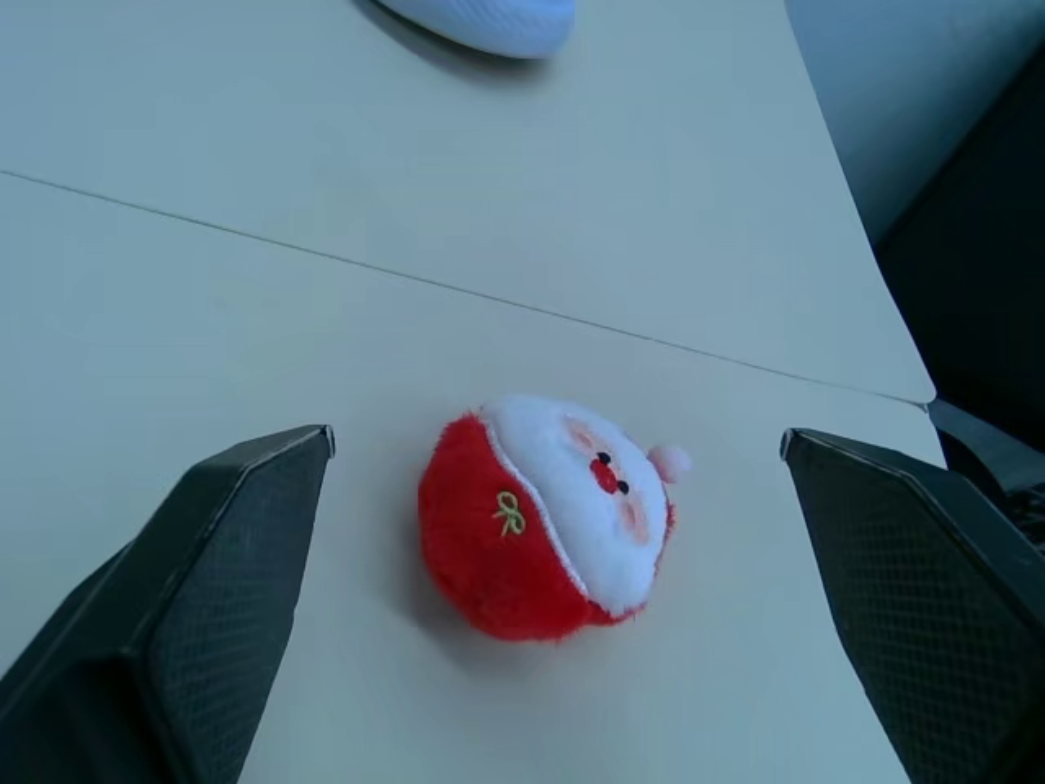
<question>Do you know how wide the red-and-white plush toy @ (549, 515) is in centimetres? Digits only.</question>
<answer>6.5</answer>
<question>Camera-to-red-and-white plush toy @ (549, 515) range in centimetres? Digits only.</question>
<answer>15.5</answer>
